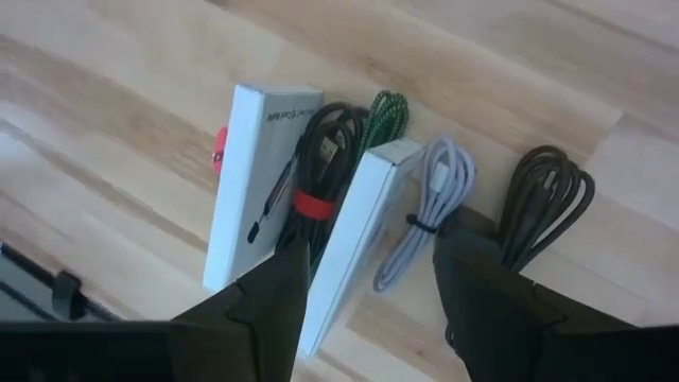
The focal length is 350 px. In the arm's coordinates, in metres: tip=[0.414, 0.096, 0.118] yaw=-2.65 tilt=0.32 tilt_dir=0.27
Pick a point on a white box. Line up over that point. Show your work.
White box: pixel (389, 160)
Spot straight below the gripper: (418, 168)
Error right in the image ≈ -0.004 m
Error up in the image ≈ 0.019 m
Image right, in the arm's axes = (cos(yaw), sin(yaw)) = (cos(-2.65), sin(-2.65)) = (-0.882, -0.472)
Image up, in the arm's axes = (-sin(yaw), cos(yaw)) = (0.472, -0.882)
Move = error right × image right + error up × image up = -0.004 × (-0.882, -0.472) + 0.019 × (0.472, -0.882) = (0.012, -0.015) m
New position = tip + move = (0.414, 0.096) + (0.012, -0.015) = (0.426, 0.081) m
Length of the move = √(0.012² + (-0.015)²) = 0.019 m
Lined up already (within 0.02 m)? 0.019 < 0.02, so yes
